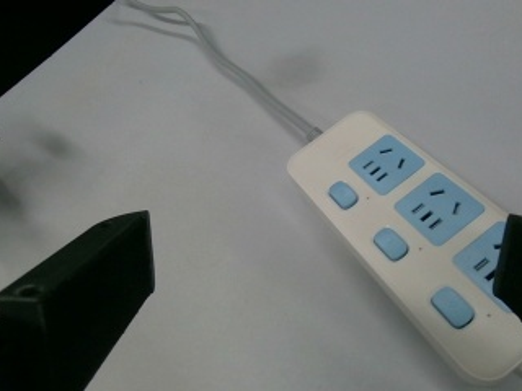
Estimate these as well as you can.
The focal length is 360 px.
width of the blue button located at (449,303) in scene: 1.2 centimetres
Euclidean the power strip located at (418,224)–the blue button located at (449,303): 4.3 centimetres
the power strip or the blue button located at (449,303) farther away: The power strip
